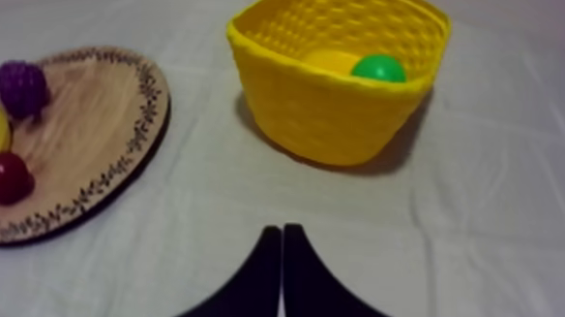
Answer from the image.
Tell me how far into the scene pixel column 496, row 63 sits, measured from the camera. -> 49.7 cm
So how far away from us is pixel column 467, row 164 in this picture? -> 35.6 cm
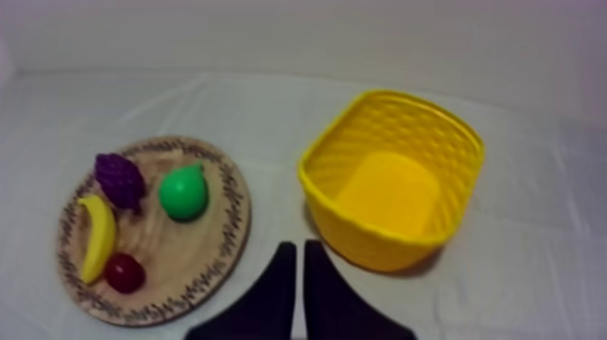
Tell me how far into the scene pixel column 137, row 99 sits, measured from the camera. -> 62.0 cm
So how far away from us is pixel column 244, row 284 in this picture? -> 39.5 cm
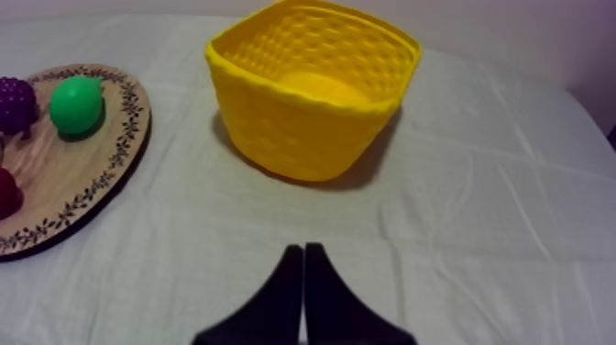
Tell me how far into the scene pixel column 294, row 141 sits, measured from the camera. -> 29.8 cm
So how far away from us is pixel column 60, row 238 in this picture? -> 25.1 cm
